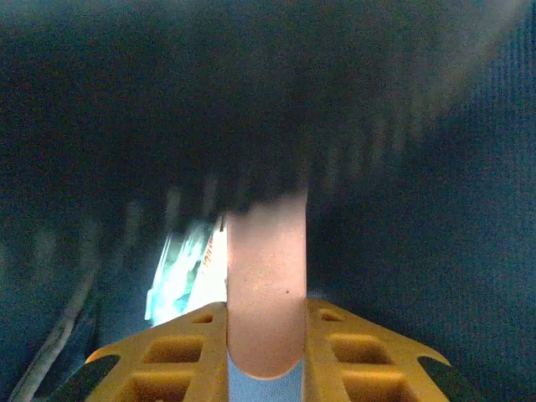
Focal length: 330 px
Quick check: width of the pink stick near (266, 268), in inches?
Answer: 0.8 inches
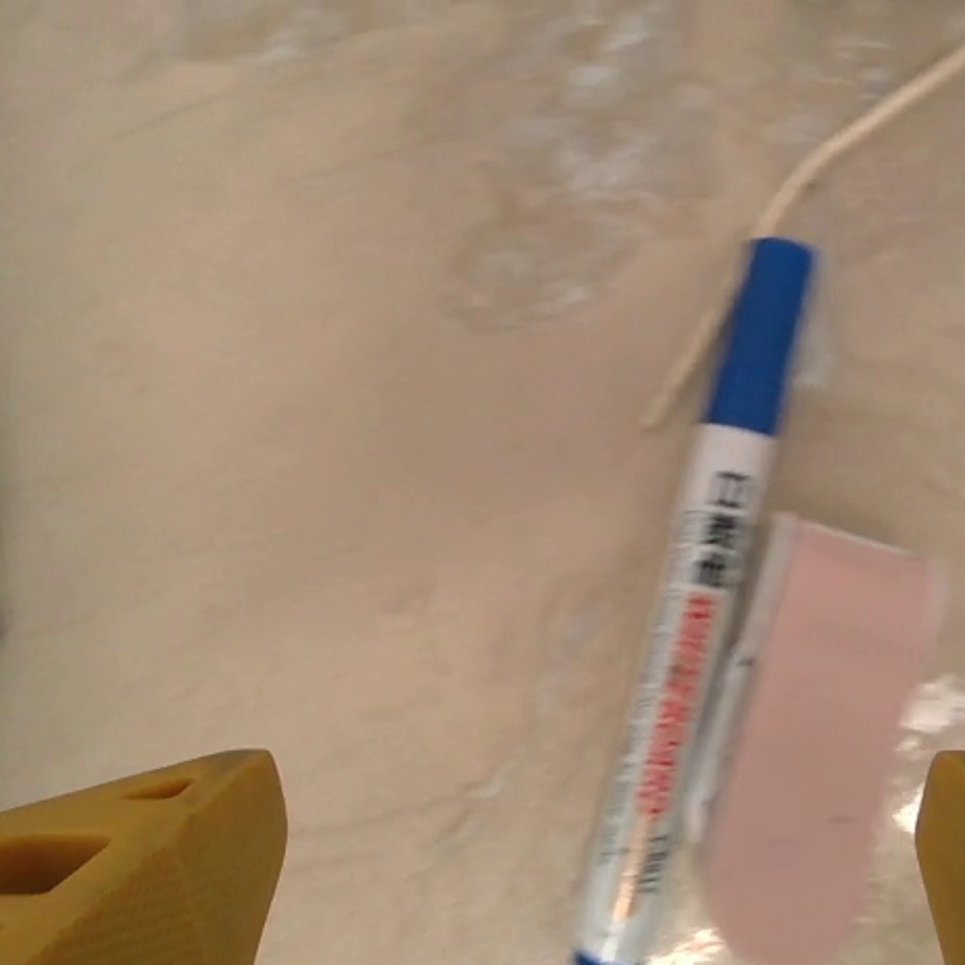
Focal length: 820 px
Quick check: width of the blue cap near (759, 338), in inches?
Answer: 0.5 inches
